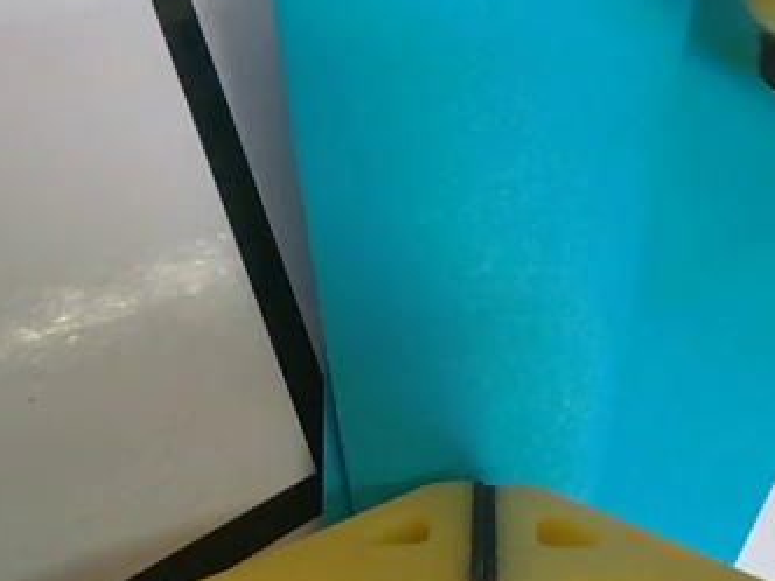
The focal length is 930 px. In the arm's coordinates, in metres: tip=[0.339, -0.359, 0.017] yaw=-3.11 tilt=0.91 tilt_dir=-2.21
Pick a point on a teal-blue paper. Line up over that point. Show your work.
Teal-blue paper: pixel (582, 285)
Spot straight below the gripper: (440, 519)
Error right in the picture ≈ 0.009 m
Error up in the picture ≈ 0.025 m
Picture right, in the arm's axes = (cos(yaw), sin(yaw)) = (cos(-3.11), sin(-3.11)) = (-1.000, -0.032)
Picture up, in the arm's axes = (-sin(yaw), cos(yaw)) = (0.032, -1.000)
Move = error right × picture right + error up × picture up = 0.009 × (-1.000, -0.032) + 0.025 × (0.032, -1.000) = (-0.008, -0.025) m
Target = tip + move = (0.339, -0.359) + (-0.008, -0.025) = (0.331, -0.384) m
Length of the move = √((-0.008)² + (-0.025)²) = 0.026 m
Lined up before the move (within 0.02 m)? 0.026 ≥ 0.02, so no
